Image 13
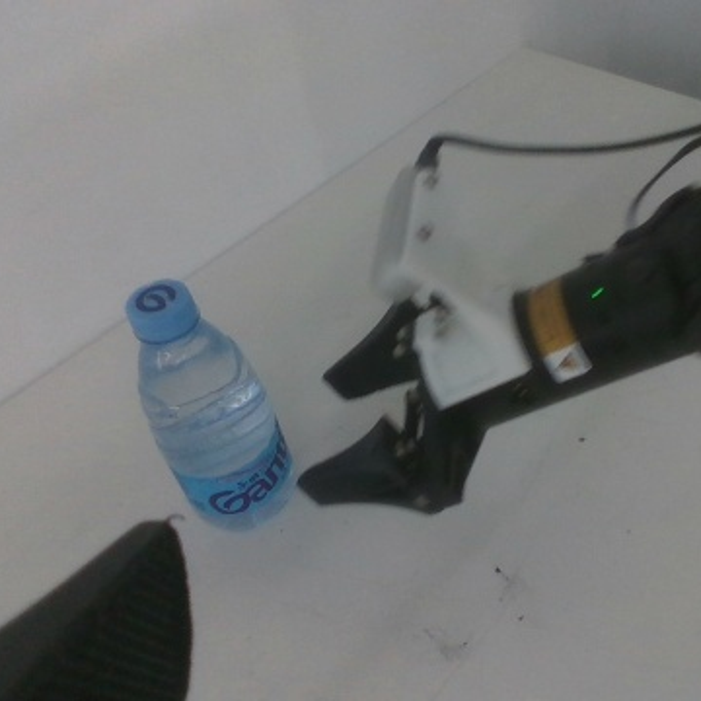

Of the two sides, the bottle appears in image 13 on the left.
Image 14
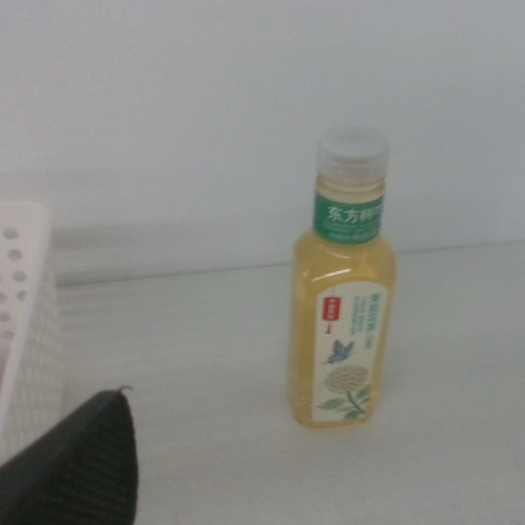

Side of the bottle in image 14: right.
